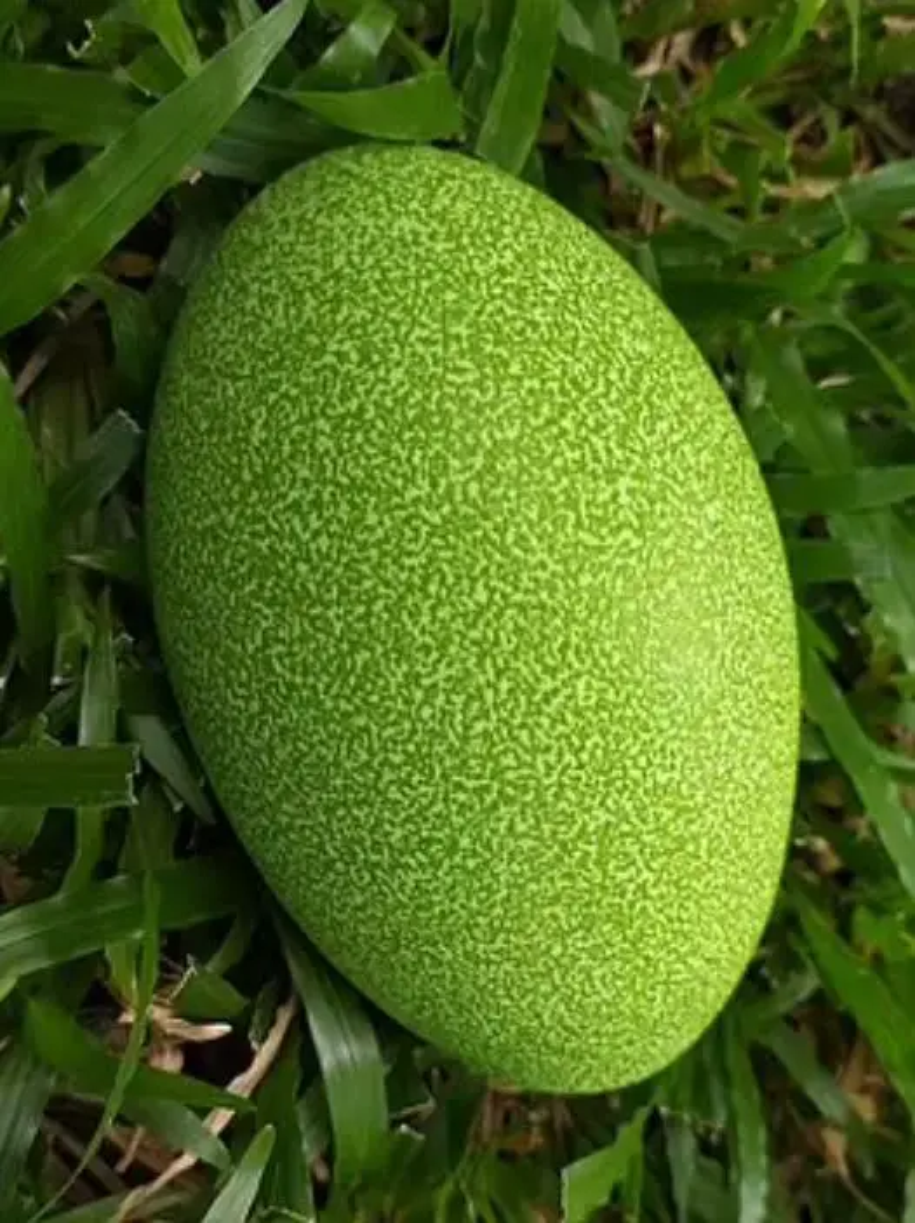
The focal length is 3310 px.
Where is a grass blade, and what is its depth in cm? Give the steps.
Location: (94, 736)
Opposite edges: (80, 886), (105, 594)
Span in pixels = sqrt((105 - 80)^2 + (886 - 594)^2) = 293 px
True span ≈ 4.0 cm
Distance from the camera = focal length * true span / span in pixels = 3310 * 4.0 / 293 = 45.2 cm
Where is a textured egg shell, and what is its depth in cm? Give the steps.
Location: (475, 614)
Opposite edges: (336, 155), (621, 1081)
Span in pixels = sqrt((621 - 336)^2 + (1081 - 155)^2) = 969 px
True span ≈ 13.0 cm
Distance from the camera = focal length * true span / span in pixels = 3310 * 13.0 / 969 = 44.4 cm
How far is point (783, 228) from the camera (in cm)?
51.7
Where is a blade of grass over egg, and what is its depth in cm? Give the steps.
Location: (340, 1058)
Opposite edges: (280, 915), (371, 1166)
Span in pixels = sqrt((371 - 280)^2 + (1166 - 915)^2) = 267 px
True span ≈ 3.9 cm
Distance from the camera = focal length * true span / span in pixels = 3310 * 3.9 / 267 = 48.3 cm
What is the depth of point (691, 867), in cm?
44.9
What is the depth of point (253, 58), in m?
0.449
